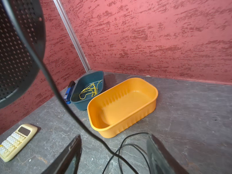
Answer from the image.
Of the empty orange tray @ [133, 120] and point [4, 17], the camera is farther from the empty orange tray @ [133, 120].
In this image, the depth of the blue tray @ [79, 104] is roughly 0.421 m.
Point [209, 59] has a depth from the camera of 0.359 m.
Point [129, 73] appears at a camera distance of 0.639 m.
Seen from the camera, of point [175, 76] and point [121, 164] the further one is point [175, 76].
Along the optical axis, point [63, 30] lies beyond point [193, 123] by 0.416 m.
